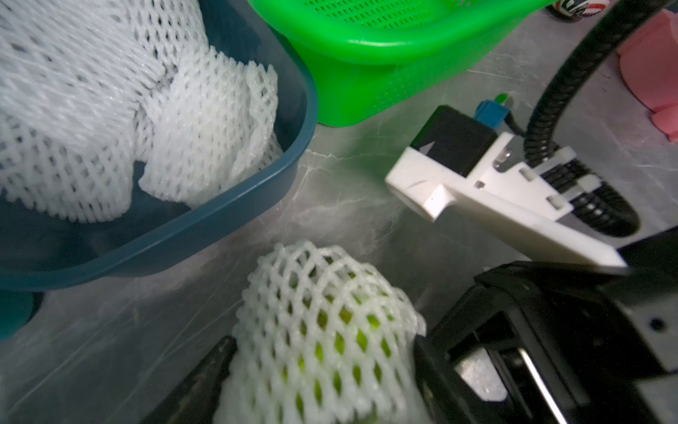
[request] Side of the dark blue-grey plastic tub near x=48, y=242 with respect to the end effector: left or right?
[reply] Left
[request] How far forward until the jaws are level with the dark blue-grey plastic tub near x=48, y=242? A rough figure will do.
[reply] 2 in
